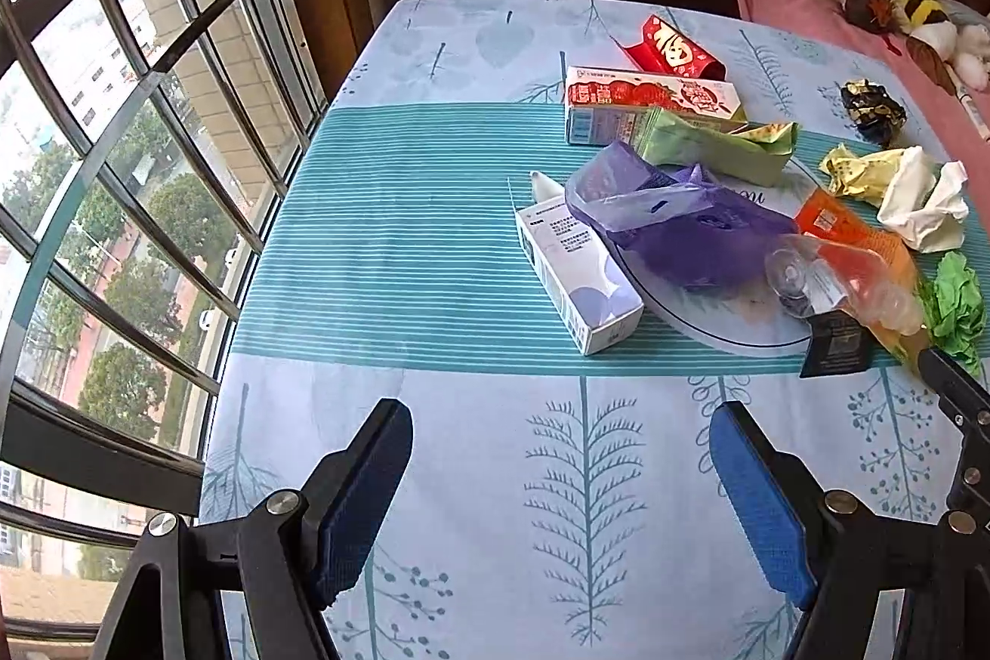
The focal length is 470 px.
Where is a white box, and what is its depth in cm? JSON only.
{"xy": [596, 301], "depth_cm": 23.6}
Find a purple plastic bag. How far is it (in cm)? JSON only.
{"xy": [701, 237], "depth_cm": 26.2}
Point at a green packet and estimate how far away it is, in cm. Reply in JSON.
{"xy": [747, 152], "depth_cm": 29.5}
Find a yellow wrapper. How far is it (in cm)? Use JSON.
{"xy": [856, 175], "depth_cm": 29.8}
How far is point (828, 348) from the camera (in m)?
0.246
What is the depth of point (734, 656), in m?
0.175
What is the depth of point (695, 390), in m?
0.250
